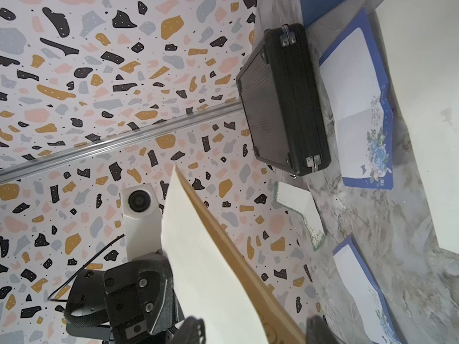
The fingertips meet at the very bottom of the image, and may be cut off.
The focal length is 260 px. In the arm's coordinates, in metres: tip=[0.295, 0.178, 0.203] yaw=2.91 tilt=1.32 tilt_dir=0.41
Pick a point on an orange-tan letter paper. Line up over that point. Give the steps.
Orange-tan letter paper: pixel (276, 337)
Going straight down, the gripper lands: right of the image
Error right in the image ≈ 0.005 m (measured in the arm's xy plane; from this camera angle, the point appears left of the landing spot)
Error up in the image ≈ -0.018 m
Image right, in the arm's axes = (cos(yaw), sin(yaw)) = (cos(2.91), sin(2.91)) = (-0.973, 0.230)
Image up, in the arm's axes = (-sin(yaw), cos(yaw)) = (-0.230, -0.973)
Move = error right × image right + error up × image up = 0.005 × (-0.973, 0.230) + (-0.018) × (-0.230, -0.973) = (-0.001, 0.019) m
New position = tip + move = (0.295, 0.178) + (-0.001, 0.019) = (0.294, 0.197) m
Distance to move = √((-0.001)² + 0.019²) = 0.019 m
Lined up before the move (within 0.02 m)? 0.019 < 0.02, so yes
